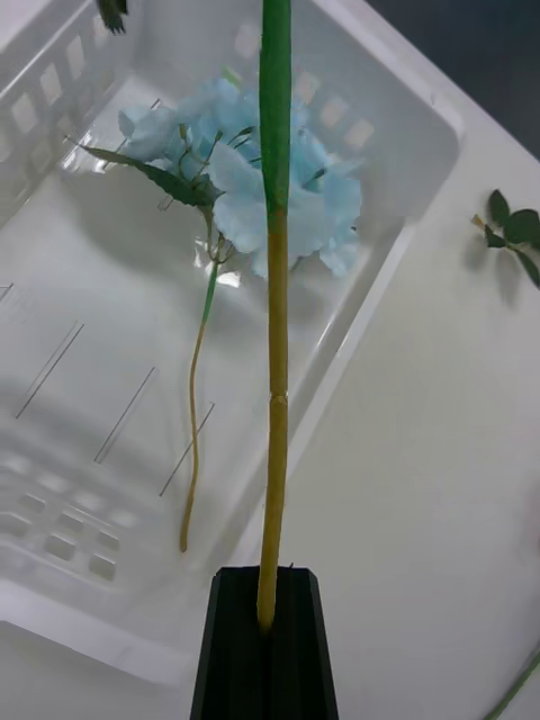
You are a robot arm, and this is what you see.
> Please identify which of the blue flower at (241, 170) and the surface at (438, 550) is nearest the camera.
the blue flower at (241, 170)
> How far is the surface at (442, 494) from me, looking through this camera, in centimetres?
39.5 cm
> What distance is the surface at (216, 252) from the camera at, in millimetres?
335 mm
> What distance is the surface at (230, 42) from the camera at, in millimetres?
300 mm
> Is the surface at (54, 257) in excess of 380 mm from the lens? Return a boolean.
false
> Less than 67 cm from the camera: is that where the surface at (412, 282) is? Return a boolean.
true
